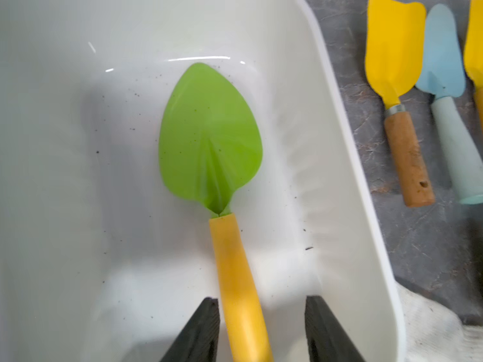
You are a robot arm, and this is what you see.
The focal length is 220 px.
(1) Quick one: fingertip distance to the white storage box at pixel column 308, row 167, in centimeters?
Solution: 9.3 cm.
(2) Estimate how far the green shovel at pixel column 211, row 134 sits to the left or right of the gripper tips. Measure in centimeters.
Solution: 3.0 cm left.
(3) How much farther forward along the gripper's pointing direction is the green shovel at pixel column 211, row 134 than the fingertips, in centimeters?
Solution: 7.6 cm.
(4) To aim straight at the green shovel at pixel column 211, row 134, how far up or down in the gripper's frame should the gripper travel, in centimeters?
Solution: 5.4 cm up.
